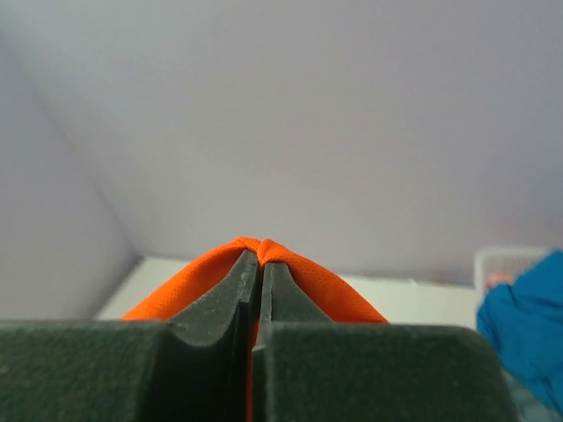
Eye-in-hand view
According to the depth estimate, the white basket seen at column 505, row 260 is 704 mm from the camera.
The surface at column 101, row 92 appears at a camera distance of 817 mm.
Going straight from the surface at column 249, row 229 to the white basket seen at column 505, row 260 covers 547 mm.
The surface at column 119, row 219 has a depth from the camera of 1098 mm.
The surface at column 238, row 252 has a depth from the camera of 138 mm.
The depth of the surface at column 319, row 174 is 765 mm.
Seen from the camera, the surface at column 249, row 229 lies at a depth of 939 mm.
